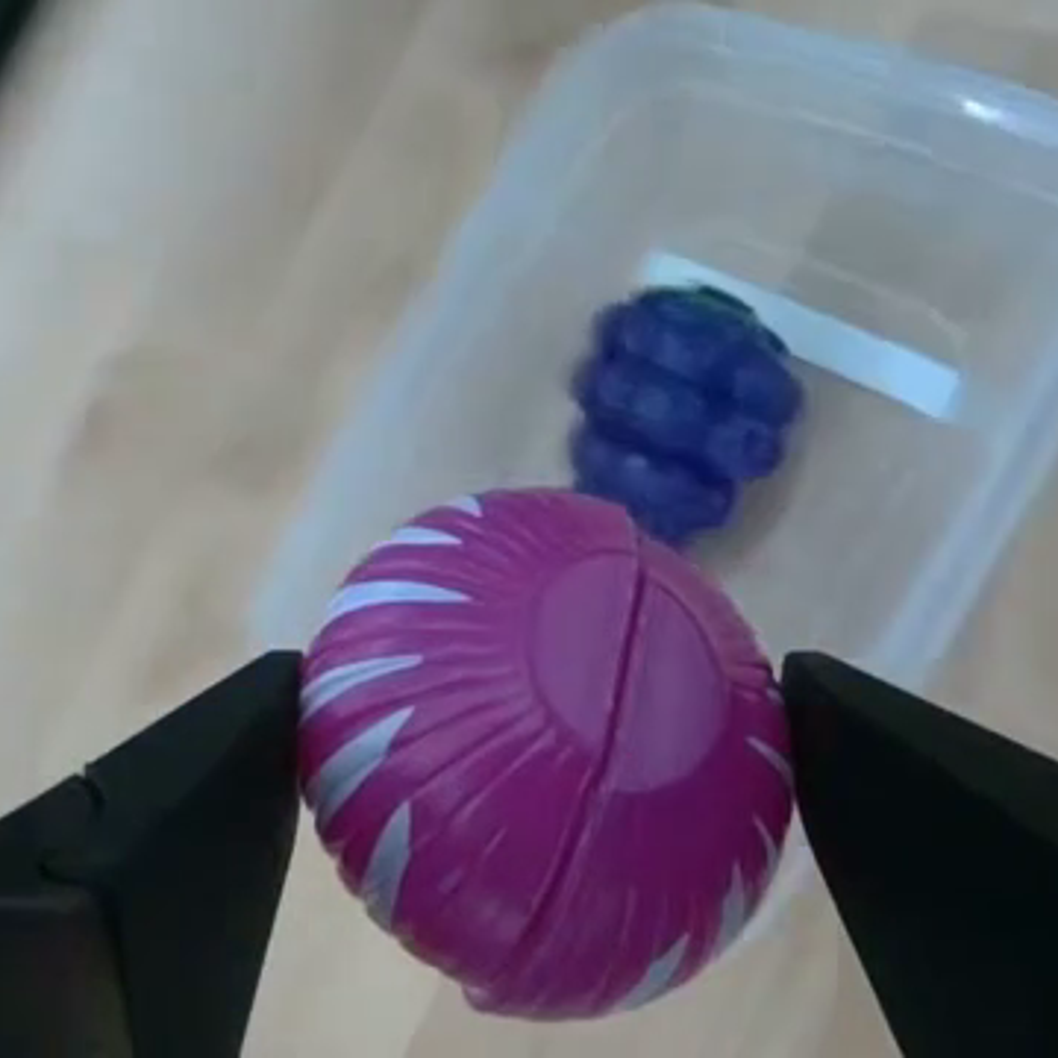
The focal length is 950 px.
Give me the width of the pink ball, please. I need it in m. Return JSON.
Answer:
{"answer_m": 0.053}
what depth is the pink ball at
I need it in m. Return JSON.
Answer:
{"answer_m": 0.086}
